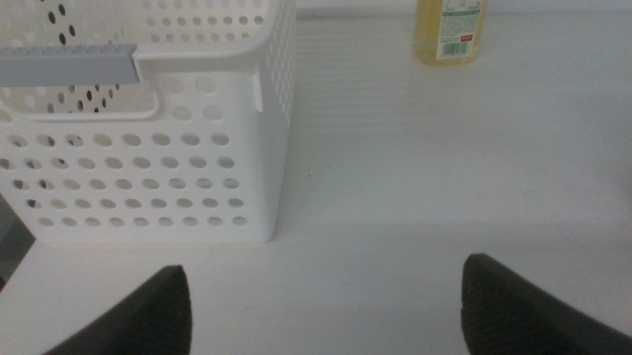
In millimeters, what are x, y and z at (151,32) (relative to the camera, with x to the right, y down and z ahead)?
(-163, -144, 446)

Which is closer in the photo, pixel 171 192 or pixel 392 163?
pixel 171 192

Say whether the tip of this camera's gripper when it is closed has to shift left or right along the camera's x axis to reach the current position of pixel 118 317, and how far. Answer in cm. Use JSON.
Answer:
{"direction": "left", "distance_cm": 4.3}

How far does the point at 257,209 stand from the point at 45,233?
0.467 ft

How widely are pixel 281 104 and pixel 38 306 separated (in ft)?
0.642

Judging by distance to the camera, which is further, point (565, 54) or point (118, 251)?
point (565, 54)

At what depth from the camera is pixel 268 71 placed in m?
0.241

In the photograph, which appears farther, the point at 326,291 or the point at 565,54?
the point at 565,54

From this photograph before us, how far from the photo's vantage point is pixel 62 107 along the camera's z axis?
306 mm

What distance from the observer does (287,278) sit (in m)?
0.270

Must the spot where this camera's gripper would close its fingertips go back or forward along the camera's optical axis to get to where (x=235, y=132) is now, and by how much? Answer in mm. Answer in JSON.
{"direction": "forward", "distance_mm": 108}

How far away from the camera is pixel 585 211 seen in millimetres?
299

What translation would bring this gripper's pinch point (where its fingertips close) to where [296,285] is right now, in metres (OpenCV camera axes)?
(-0.015, 0.034, 0.147)

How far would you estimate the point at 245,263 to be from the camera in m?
0.281

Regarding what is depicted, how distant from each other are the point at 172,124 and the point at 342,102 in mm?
238

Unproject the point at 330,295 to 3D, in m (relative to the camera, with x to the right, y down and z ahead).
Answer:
(0.008, 0.069, 0.259)

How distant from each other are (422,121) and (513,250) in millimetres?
157

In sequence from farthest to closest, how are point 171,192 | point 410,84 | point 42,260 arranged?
point 410,84 > point 42,260 > point 171,192

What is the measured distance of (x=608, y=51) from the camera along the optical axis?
1.600 ft

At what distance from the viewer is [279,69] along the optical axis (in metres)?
0.296

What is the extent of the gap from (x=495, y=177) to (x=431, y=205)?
59 millimetres

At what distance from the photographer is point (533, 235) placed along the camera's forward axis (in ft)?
0.936

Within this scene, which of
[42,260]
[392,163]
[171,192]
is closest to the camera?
[171,192]

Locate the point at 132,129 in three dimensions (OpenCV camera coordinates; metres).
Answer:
(-0.092, -0.024, 0.226)

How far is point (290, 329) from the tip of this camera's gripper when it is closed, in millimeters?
136

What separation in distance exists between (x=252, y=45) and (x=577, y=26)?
50.9 centimetres

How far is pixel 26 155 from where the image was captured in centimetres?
24.1
